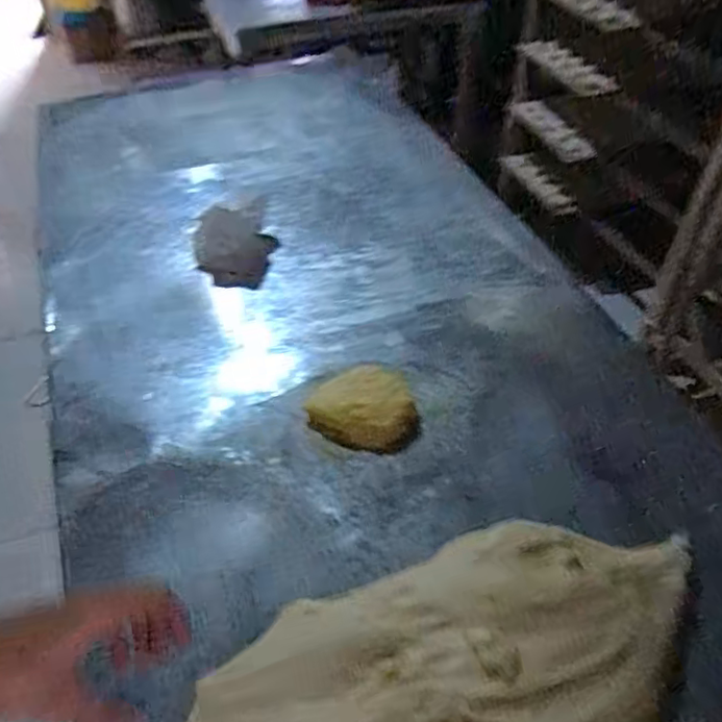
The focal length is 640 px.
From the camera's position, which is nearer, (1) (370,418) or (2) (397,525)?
(2) (397,525)

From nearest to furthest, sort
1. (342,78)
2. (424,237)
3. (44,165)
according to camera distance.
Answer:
1. (424,237)
2. (44,165)
3. (342,78)

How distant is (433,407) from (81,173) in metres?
0.79

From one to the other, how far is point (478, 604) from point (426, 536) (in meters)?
0.10

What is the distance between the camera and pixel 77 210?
996 mm

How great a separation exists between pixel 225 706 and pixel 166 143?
95.2 cm

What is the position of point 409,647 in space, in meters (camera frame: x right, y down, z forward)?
(0.035, 0.207, 0.449)

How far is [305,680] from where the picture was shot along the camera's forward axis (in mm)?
443

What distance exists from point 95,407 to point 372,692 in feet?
1.40

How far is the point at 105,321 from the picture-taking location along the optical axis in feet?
2.60

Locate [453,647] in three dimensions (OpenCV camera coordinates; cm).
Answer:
(6.6, 20.6, 44.6)

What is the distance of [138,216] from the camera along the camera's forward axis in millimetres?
955

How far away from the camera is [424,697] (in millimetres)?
425

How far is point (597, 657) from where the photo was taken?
452mm

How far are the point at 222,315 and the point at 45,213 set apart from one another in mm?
438

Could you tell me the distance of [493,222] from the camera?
0.93 m

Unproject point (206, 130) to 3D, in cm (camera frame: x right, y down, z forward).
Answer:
(-27.4, -40.5, 118.0)

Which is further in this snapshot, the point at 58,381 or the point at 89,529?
the point at 58,381

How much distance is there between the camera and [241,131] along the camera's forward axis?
3.776 ft

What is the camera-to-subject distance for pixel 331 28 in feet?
6.95

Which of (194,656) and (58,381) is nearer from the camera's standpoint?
(194,656)

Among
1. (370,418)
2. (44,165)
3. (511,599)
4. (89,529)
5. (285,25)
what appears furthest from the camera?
(285,25)

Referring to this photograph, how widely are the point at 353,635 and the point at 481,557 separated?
0.393 ft
